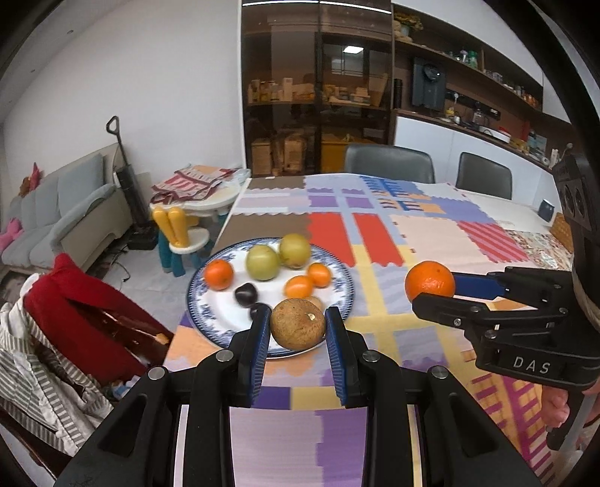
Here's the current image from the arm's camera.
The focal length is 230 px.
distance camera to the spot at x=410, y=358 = 0.216m
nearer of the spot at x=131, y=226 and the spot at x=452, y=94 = the spot at x=452, y=94
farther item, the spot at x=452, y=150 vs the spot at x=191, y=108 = the spot at x=191, y=108
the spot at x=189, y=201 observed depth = 1.138m
